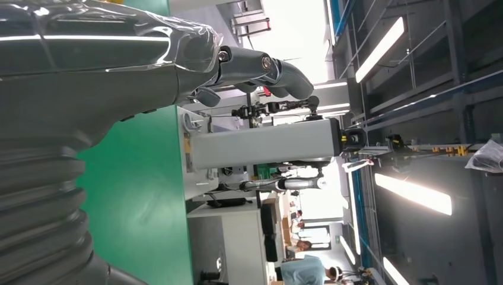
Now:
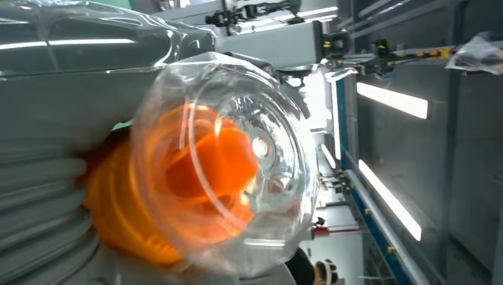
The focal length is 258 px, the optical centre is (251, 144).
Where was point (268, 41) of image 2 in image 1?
[289, 134]
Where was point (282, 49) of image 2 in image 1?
[301, 142]
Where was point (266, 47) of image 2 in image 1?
[287, 139]
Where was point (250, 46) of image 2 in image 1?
[271, 137]
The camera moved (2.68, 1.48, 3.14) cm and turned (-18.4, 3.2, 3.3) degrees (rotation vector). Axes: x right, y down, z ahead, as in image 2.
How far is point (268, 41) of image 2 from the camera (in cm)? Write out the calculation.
Match in image 1: (289, 134)
Lens distortion: small
With the camera's turn undone = (289, 134) rotated by (18.4, -3.2, -3.3) degrees = (273, 45)
Disparity in x = 273 - 268 = 5 px, too small to triangulate
Estimated depth: about 140.5 cm
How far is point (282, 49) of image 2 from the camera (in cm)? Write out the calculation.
Match in image 1: (301, 142)
Lens distortion: small
With the camera's turn undone = (301, 142) rotated by (18.4, -3.2, -3.3) degrees = (286, 54)
Disparity in y = 54 - 49 = 5 px, too small to triangulate
Estimated depth: about 141.0 cm
